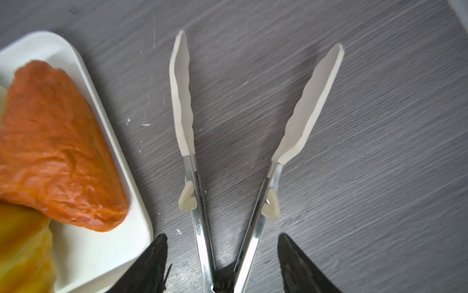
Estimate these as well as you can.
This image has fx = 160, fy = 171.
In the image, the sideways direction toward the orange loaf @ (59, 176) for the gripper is left.
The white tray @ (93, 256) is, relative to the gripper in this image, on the left.
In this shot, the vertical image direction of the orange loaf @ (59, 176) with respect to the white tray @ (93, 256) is up.
